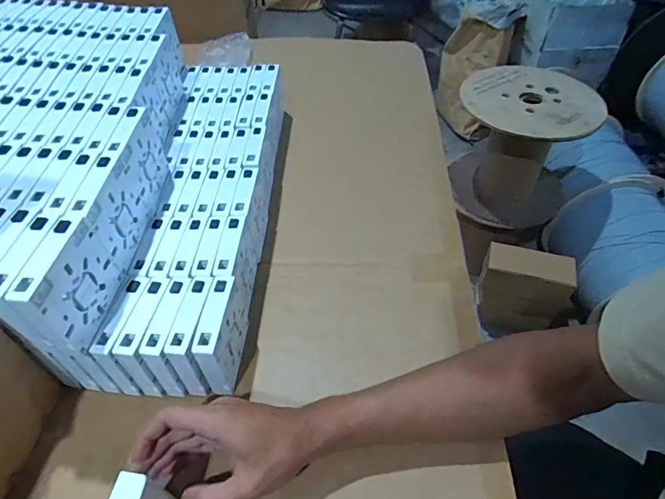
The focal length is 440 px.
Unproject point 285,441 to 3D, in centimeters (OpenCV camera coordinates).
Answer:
(-3.7, 15.3, 34.8)

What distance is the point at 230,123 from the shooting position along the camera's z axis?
0.607 meters

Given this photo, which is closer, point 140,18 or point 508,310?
point 140,18

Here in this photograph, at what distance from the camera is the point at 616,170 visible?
126.1cm

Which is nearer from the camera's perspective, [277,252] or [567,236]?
[277,252]

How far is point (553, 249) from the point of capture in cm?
116.8

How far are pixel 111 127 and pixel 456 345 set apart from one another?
434 mm

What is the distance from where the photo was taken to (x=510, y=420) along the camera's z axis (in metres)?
0.378

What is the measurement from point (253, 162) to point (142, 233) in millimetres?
164

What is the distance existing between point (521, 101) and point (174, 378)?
103.4 centimetres

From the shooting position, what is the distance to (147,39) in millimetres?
589

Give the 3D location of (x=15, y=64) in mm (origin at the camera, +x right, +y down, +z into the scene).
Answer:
(-396, -231, 545)

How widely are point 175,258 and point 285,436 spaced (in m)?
0.213

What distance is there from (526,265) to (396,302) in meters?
0.728

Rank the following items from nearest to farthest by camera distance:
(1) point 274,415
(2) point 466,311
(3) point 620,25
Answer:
1. (1) point 274,415
2. (2) point 466,311
3. (3) point 620,25

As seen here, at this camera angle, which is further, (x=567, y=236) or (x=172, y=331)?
(x=567, y=236)

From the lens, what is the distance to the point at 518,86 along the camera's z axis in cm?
112.3

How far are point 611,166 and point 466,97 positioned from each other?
547 mm

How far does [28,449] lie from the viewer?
1.303 ft

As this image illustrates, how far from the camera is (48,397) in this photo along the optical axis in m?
0.421

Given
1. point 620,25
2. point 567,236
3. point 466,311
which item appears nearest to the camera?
point 466,311

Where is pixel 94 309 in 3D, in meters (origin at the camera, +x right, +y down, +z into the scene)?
(-0.212, 0.053, 0.389)

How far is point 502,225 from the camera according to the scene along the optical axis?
1.207 meters
